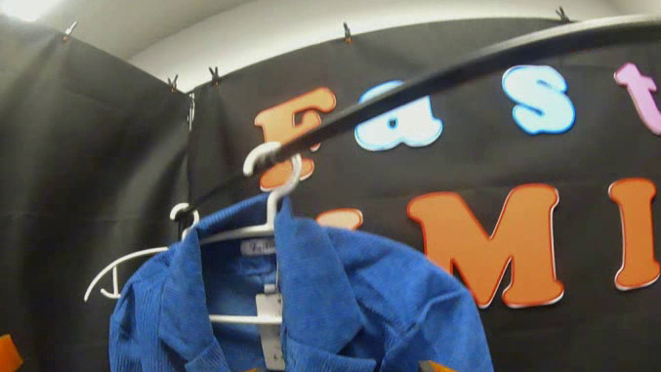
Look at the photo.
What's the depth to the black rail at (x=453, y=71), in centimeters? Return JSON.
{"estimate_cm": 17.4}

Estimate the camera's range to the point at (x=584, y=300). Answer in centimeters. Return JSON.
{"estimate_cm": 48.8}

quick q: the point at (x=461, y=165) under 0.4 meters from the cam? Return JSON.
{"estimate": false}

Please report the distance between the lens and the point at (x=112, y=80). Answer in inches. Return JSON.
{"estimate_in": 29.7}

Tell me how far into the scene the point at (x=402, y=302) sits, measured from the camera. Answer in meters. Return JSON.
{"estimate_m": 0.231}

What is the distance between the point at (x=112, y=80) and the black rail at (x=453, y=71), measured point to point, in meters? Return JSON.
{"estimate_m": 0.995}

